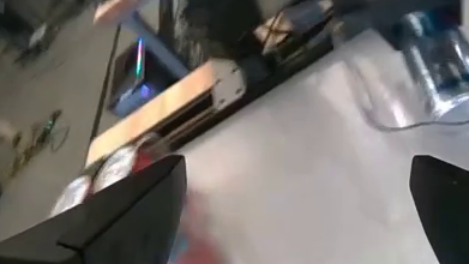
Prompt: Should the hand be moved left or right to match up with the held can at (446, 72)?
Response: right

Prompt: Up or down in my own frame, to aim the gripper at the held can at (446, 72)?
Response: down

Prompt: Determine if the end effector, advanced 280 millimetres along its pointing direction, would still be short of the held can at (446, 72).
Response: nope

